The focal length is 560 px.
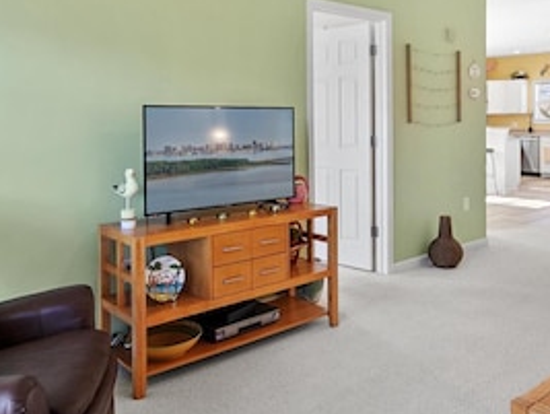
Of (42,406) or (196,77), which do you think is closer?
(42,406)

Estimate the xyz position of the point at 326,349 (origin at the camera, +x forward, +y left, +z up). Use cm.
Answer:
(307, -29, -72)

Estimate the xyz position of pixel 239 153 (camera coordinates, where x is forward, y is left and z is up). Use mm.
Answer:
(3052, 178, 311)

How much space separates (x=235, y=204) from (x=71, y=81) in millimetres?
1040

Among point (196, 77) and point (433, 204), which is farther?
point (433, 204)

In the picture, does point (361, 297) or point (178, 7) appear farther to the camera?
point (361, 297)

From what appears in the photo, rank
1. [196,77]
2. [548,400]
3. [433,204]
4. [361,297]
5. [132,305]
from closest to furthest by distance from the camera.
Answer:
1. [548,400]
2. [132,305]
3. [196,77]
4. [361,297]
5. [433,204]

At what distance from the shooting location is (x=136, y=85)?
2.91 meters

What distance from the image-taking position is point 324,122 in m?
4.49

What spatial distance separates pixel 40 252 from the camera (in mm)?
2740

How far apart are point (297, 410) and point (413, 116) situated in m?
2.60

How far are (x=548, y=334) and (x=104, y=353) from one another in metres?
2.34

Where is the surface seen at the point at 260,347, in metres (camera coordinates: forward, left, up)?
(3.14, 0.06, -0.72)

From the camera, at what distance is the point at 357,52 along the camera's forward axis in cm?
412

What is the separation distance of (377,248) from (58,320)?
267 centimetres

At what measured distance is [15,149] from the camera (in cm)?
260

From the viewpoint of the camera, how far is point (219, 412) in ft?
8.15

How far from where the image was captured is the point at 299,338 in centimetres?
322

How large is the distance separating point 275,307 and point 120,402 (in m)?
0.98

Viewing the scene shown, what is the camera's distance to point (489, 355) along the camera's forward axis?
9.48ft

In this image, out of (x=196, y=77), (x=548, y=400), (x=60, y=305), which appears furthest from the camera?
(x=196, y=77)

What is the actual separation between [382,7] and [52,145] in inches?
101

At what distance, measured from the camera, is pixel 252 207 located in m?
3.17
